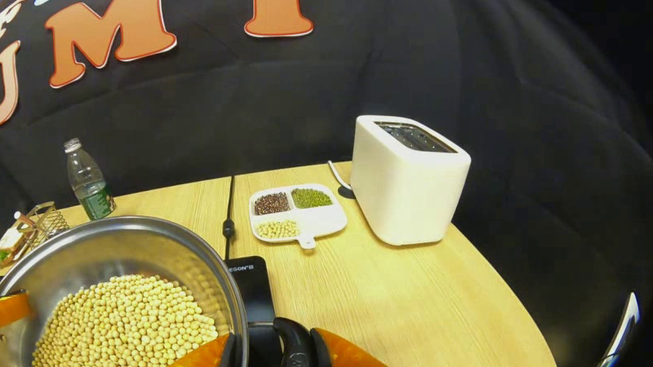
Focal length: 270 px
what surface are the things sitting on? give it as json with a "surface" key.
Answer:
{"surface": "light wood tabletop"}
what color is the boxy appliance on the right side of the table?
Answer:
it's white.
How far does the camera sit from the spot at pixel (x=113, y=247), in millimeters? Tell me briefly.
Answer:
Roughly 189 mm.
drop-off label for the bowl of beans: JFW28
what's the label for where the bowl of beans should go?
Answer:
the bowl of beans should go to JFW28.
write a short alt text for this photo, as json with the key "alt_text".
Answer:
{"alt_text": "a metal bowl of pale yellow beans held over a wooden table, with a divided dish and a white appliance behind it"}
